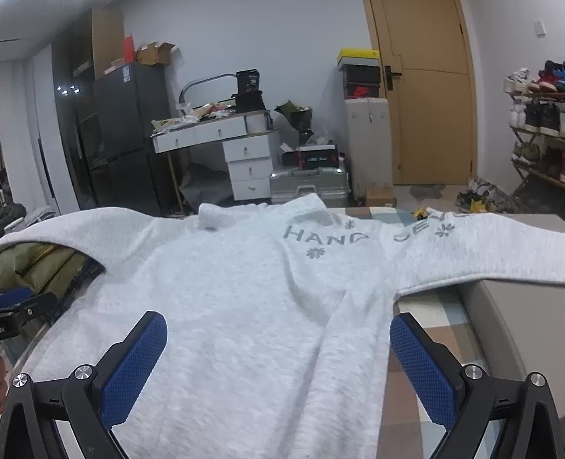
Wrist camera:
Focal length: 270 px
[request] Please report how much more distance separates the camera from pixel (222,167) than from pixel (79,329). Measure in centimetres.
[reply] 187 cm
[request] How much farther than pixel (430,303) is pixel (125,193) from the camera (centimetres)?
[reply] 172 cm
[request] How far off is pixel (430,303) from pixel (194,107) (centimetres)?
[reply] 229 cm
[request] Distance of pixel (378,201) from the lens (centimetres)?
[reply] 142 cm
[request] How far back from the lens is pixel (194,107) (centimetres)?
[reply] 205 cm
